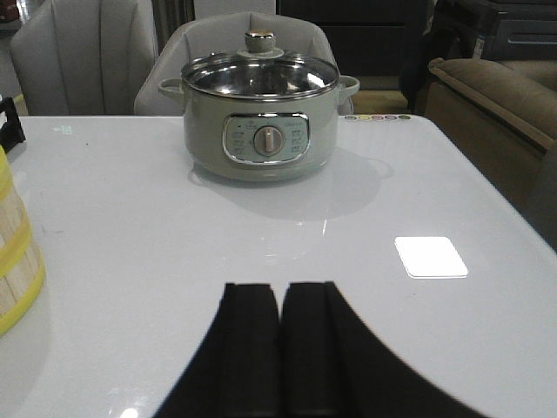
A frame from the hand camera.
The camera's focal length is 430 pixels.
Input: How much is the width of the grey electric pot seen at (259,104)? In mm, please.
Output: Best guess: 255 millimeters.
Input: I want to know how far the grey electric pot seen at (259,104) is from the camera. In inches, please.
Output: 22.2 inches or so.
